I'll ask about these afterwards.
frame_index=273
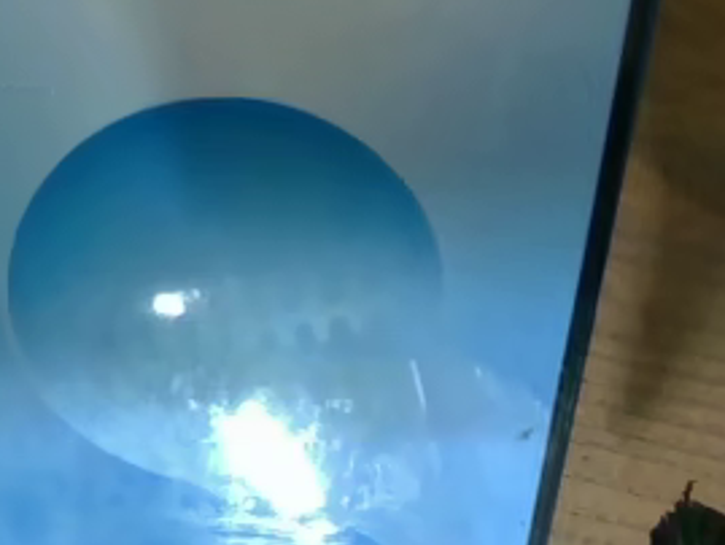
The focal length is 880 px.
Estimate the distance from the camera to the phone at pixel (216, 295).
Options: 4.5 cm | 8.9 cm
8.9 cm
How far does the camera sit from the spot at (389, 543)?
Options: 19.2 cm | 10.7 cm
10.7 cm
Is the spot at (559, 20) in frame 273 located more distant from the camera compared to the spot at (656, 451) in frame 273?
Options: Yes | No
No
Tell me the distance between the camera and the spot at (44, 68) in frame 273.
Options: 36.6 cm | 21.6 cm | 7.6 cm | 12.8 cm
7.6 cm
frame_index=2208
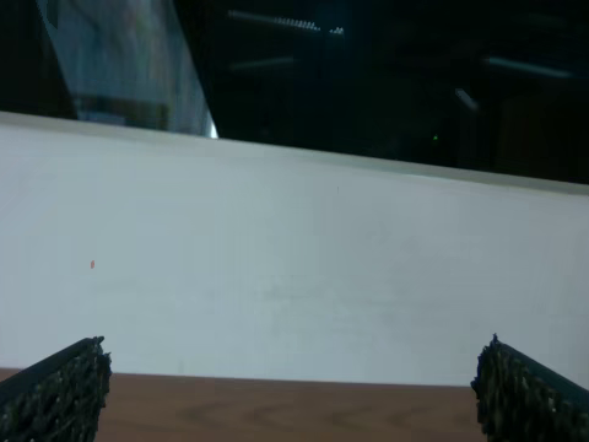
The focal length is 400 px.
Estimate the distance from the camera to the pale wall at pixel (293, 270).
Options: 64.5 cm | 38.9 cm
64.5 cm
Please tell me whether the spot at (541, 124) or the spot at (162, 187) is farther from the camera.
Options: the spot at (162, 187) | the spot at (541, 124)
the spot at (541, 124)
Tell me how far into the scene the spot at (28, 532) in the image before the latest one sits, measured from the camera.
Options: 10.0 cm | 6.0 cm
10.0 cm
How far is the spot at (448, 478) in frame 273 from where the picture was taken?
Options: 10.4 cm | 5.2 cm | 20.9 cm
10.4 cm
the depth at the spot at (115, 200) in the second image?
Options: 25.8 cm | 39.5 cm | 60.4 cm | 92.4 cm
60.4 cm
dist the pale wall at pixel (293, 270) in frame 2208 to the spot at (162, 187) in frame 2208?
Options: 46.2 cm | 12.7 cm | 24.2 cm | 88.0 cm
24.2 cm
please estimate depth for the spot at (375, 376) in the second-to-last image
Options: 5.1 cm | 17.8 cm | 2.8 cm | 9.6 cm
9.6 cm
